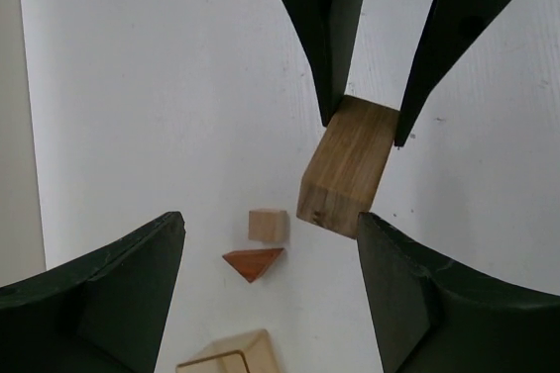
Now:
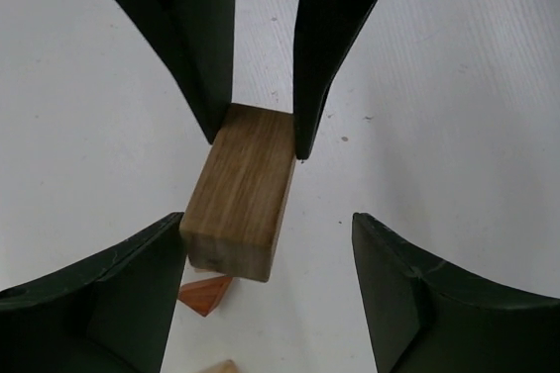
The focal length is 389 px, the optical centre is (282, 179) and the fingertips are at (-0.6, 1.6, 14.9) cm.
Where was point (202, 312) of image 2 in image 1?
[249, 278]
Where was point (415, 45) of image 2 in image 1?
[499, 55]
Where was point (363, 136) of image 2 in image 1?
[430, 135]
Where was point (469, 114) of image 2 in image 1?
[542, 128]
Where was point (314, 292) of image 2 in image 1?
[357, 278]
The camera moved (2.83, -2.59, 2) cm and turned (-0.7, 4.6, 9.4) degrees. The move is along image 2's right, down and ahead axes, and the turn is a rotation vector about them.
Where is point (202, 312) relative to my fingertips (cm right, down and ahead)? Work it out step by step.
Match in image 1: (249, 278)
Lens distortion: small
Without the rotation = (249, 278) rotated by (0.7, -4.6, -9.4) degrees = (234, 280)
Disparity in x = 234 − 202 = 32 px
Pixels from centre = 234 − 282 = -48 px
Depth = (focal length × move right − pixels from centre × move ahead) ÷ disparity = (389 × 2.83 − (-48) × 2) ÷ 32 = (1100.87 − (-96)) ÷ 32 = 1196.87 ÷ 32 = 37.4 cm
Right of the camera = (x − centre x) × depth ÷ focal length = (202 − 282) × 37.4 ÷ 389 = -7.7 cm
Down from the camera = (y − centre y) × depth ÷ focal length = (312 − 179) × 37.4 ÷ 389 = 12.8 cm
Offset = (right, down, depth) − fingertips = (-7.7, 12.8, 37.4) − (-0.6, 1.6, 14.9) = (-7.1, 11.2, 22.5) cm
If I closed now, would that point be between the fingertips? no
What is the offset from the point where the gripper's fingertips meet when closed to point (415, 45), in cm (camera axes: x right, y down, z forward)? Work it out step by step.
Match in image 1: (499, 55)
Lens distortion: small, but there's too little parallax to triangulate reliably
Depth ≈ 33.0 cm
Right of the camera ≈ 11.4 cm
Down from the camera ≈ -11.5 cm
Offset = (right, down, depth) − fingertips = (11.4, -11.5, 33.0) − (-0.6, 1.6, 14.9) = (12.0, -13.1, 18.1) cm
If I closed now, would that point be between the fingertips? no
